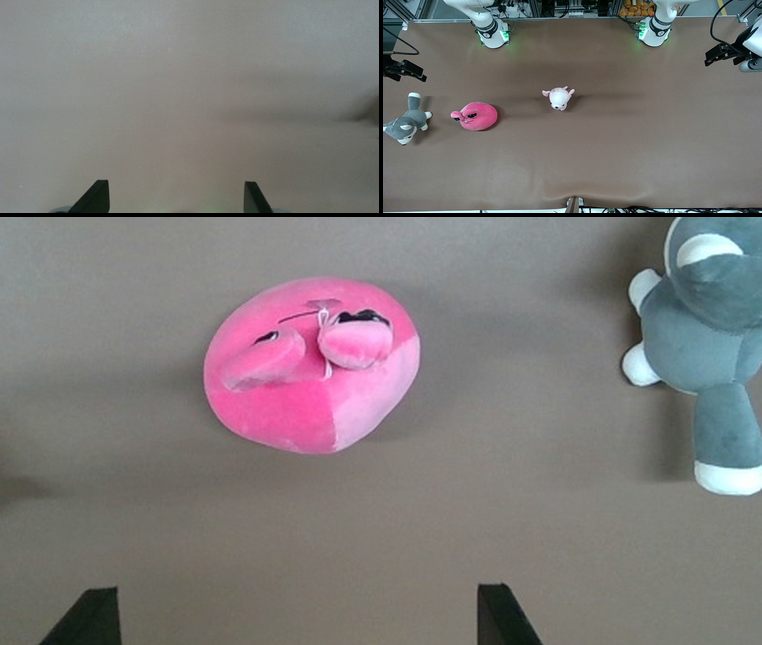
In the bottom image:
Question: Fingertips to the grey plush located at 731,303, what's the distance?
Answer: Distance is 43.8 centimeters.

